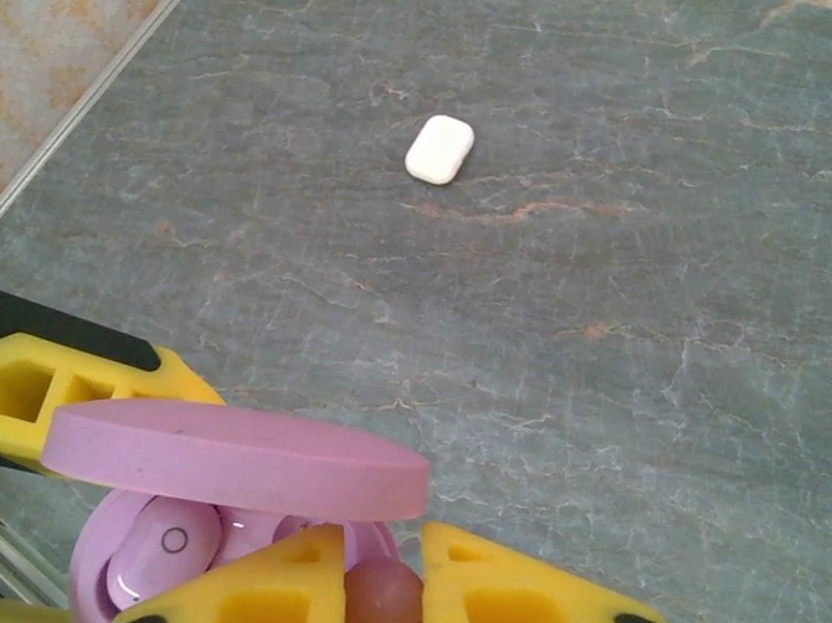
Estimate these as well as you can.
Nudging the lid at pixel (252, 459) so it sits further from the image's vertical centre line means moving it which way, right or left?
Answer:
left
Stitching this image onto the right end of a panorama, would the lid at pixel (252, 459) sit nearer the stitch line than the far edge?
Answer:
yes
